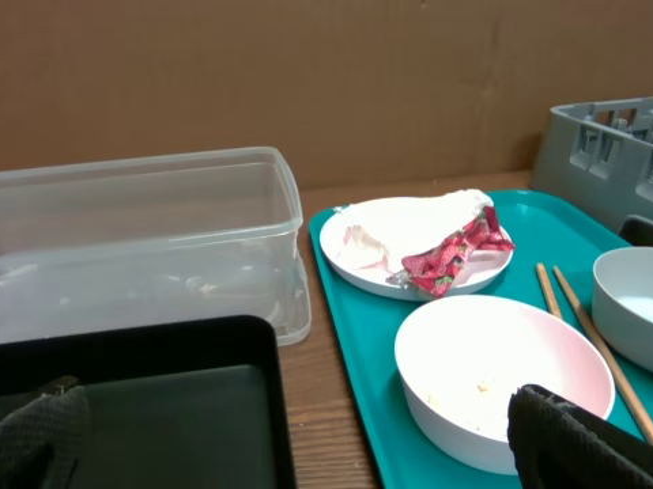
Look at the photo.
Query: is the spot at (67, 442) further away than 4 centimetres from cam
Result: Yes
Query: From where this photo was taken, how far away is the spot at (101, 325)?
Result: 30.6 centimetres, roughly.
Query: The spot at (52, 264) to the spot at (129, 279), how far?
Result: 4.8 centimetres
Query: Let me check the distance from the spot at (2, 190) to the spot at (67, 442).
Result: Roughly 42.7 centimetres.
Query: the depth at the spot at (2, 190)?
Result: Roughly 40.8 centimetres.
